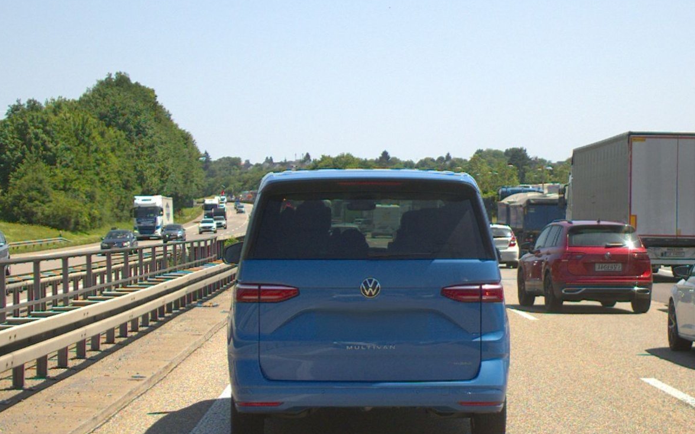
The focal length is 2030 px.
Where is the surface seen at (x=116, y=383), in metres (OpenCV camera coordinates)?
(-2.06, 1.47, 18.05)

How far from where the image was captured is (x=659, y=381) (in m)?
19.3

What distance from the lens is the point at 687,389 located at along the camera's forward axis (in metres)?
18.6

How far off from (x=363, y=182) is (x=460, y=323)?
3.54 feet

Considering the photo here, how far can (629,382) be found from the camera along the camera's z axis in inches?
760

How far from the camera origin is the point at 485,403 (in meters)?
12.8

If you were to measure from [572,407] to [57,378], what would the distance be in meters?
4.85

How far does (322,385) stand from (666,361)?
9984mm

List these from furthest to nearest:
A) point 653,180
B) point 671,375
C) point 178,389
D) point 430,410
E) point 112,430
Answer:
point 653,180, point 671,375, point 178,389, point 112,430, point 430,410

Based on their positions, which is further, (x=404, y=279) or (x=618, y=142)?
(x=618, y=142)

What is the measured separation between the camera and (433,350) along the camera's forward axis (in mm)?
12777

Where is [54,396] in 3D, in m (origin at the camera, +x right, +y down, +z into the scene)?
(-2.40, 1.46, 16.63)

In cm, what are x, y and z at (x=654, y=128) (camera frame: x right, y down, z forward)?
(808, -231, 5325)

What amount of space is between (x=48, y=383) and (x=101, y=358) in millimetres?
3204

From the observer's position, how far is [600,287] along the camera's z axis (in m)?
34.7

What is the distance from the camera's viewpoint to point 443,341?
12.8m

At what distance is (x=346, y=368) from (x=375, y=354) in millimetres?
207

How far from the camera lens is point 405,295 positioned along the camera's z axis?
42.0 feet

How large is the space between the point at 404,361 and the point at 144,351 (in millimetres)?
9866

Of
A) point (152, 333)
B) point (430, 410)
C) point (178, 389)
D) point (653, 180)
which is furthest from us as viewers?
point (653, 180)

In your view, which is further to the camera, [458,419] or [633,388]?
[633,388]

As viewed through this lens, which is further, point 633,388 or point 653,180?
point 653,180

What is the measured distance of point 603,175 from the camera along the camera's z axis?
6345cm
